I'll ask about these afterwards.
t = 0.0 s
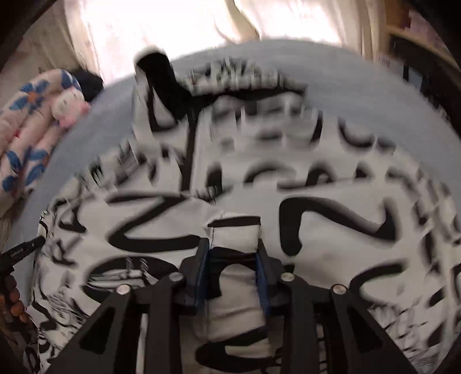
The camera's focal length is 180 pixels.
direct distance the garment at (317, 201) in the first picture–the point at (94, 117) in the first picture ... 26 inches.
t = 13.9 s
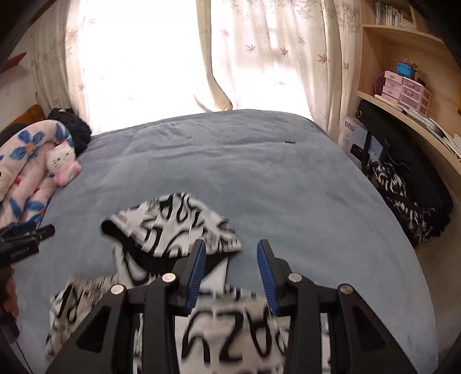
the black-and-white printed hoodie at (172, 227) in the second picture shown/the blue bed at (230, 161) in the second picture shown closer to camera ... The black-and-white printed hoodie.
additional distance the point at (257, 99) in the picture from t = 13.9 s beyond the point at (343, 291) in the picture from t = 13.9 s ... 34 inches.
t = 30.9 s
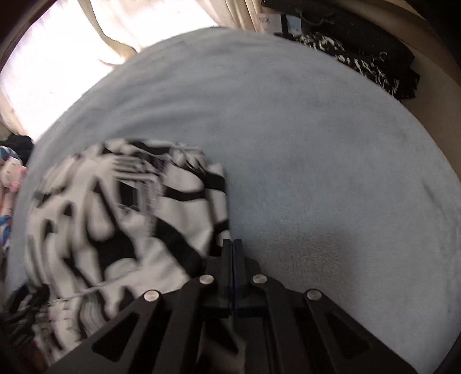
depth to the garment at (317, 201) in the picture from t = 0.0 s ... 5 inches.
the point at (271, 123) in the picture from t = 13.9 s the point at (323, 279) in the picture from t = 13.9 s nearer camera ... The point at (323, 279) in the picture from t = 13.9 s.
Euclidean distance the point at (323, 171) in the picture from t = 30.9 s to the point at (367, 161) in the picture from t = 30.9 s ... 2 inches.
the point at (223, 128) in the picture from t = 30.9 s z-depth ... 7 inches.
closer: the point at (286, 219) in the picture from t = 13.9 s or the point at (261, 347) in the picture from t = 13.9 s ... The point at (261, 347) in the picture from t = 13.9 s.
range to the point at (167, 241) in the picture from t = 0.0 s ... 5 inches.
